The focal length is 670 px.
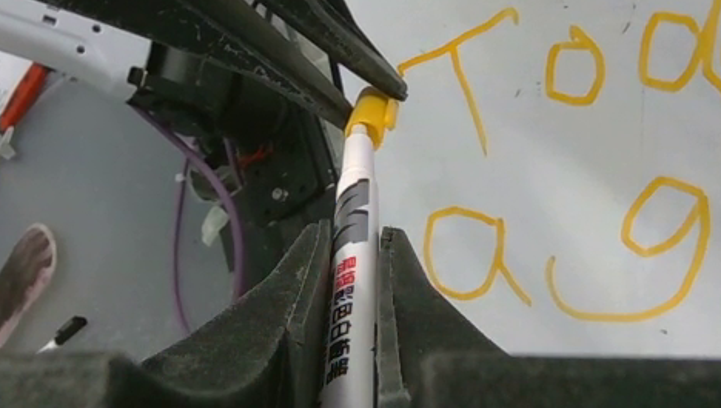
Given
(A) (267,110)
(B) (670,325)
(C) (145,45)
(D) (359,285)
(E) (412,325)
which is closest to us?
(E) (412,325)

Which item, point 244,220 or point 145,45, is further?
point 244,220

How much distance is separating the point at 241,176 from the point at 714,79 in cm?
41.3

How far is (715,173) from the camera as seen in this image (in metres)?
0.270

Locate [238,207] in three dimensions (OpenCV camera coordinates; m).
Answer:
(-0.107, 0.002, 0.594)

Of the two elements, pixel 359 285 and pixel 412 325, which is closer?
pixel 412 325

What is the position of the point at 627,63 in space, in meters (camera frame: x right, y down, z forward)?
(0.113, -0.059, 0.275)

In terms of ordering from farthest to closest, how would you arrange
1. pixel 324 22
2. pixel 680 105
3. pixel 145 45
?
1. pixel 145 45
2. pixel 680 105
3. pixel 324 22

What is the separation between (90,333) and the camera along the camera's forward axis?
0.680m

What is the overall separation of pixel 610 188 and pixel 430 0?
4.82 inches

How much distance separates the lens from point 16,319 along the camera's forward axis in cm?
75.7

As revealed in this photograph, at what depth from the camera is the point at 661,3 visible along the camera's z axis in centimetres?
26.0

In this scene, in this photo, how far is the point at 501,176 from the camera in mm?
326

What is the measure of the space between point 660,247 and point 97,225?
0.591 meters

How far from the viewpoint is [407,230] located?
369 mm

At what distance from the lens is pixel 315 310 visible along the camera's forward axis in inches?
4.09

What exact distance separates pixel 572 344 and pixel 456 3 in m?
0.177

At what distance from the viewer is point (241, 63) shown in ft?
0.646

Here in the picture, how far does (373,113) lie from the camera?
0.198m

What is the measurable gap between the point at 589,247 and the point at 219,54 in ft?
0.659

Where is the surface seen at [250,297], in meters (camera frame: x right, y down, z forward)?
(-0.017, 0.014, 0.103)

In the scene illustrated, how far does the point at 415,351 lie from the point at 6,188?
895mm

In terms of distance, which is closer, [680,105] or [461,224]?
[680,105]
